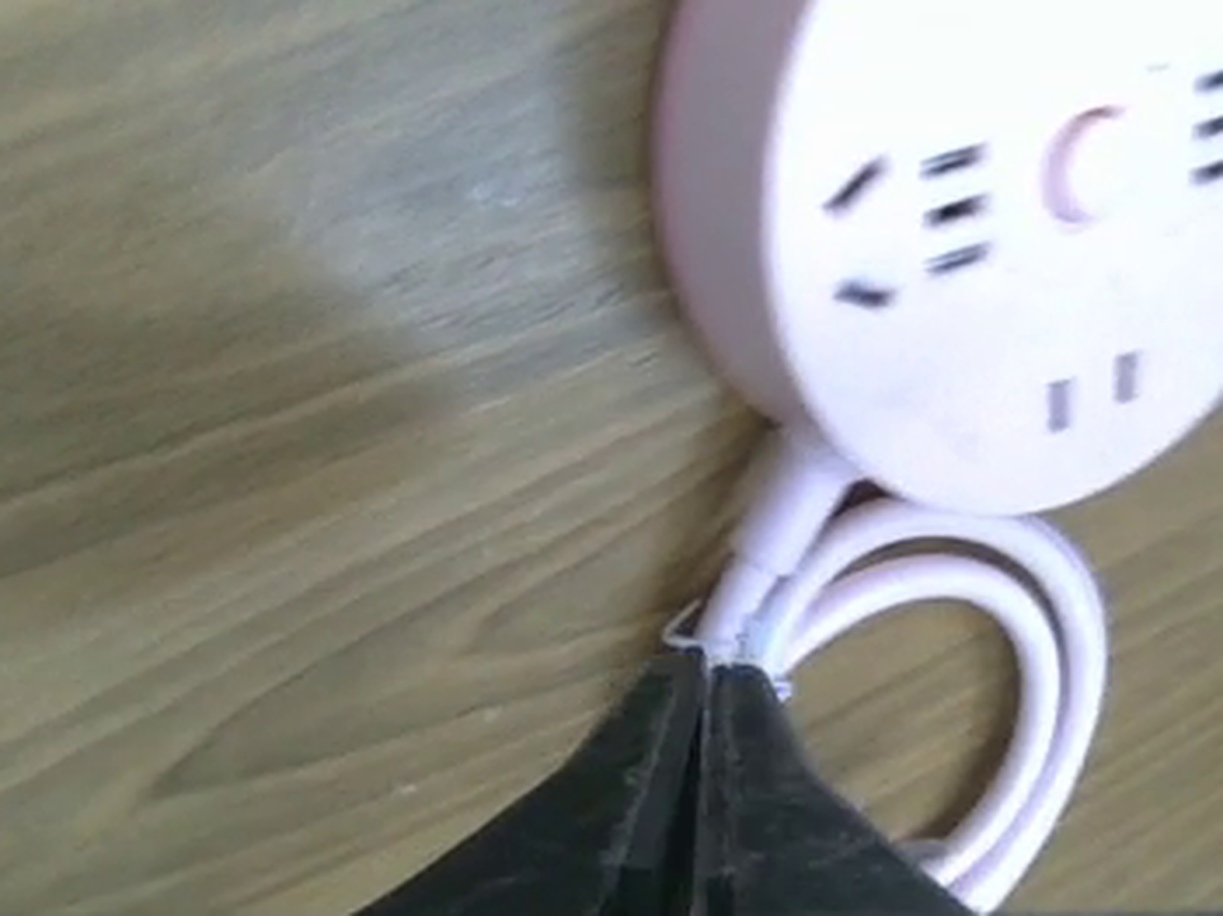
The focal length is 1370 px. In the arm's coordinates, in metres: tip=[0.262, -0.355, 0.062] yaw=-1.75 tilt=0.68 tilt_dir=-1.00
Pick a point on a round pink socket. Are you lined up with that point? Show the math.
Round pink socket: pixel (1029, 116)
Where the gripper would land if lowered straight down: (530, 515)
Gap right in the image ≈ 0.058 m
Gap up in the image ≈ 0.052 m
Image right, in the arm's axes = (cos(yaw), sin(yaw)) = (cos(-1.75), sin(-1.75)) = (-0.178, -0.984)
Image up, in the arm's axes = (-sin(yaw), cos(yaw)) = (0.984, -0.178)
Move = gap right * image right + gap up * image up = 0.058 * (-0.178, -0.984) + 0.052 * (0.984, -0.178) = (0.041, -0.066) m
Goal = tip + move = (0.262, -0.355) + (0.041, -0.066) = (0.303, -0.421) m
Length of the move = sqrt(0.041^2 + (-0.066)^2) = 0.078 m
Lined up (within 0.02 m)? 0.078 >= 0.02, so no
